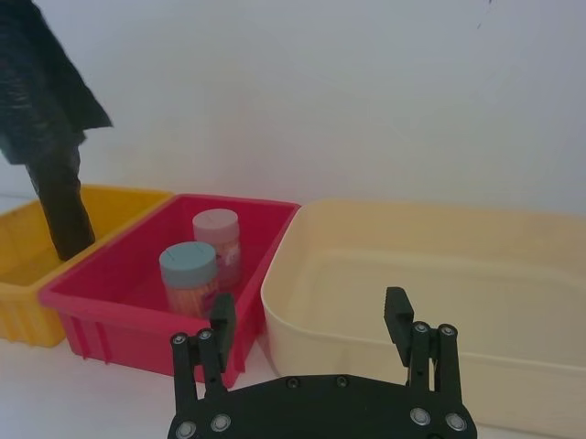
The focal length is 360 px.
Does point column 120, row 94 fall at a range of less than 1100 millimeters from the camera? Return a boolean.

true

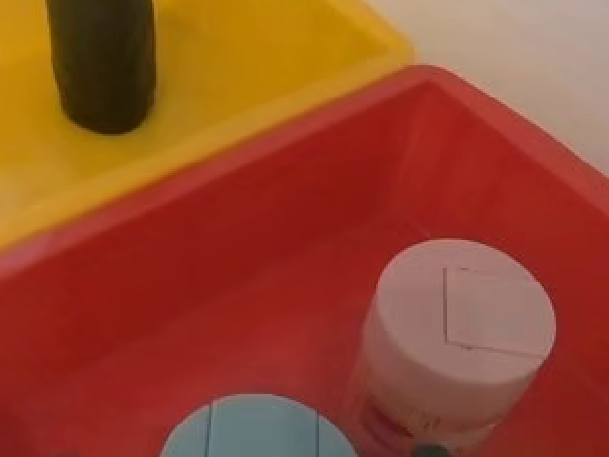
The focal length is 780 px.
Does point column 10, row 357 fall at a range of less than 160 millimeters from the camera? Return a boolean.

false

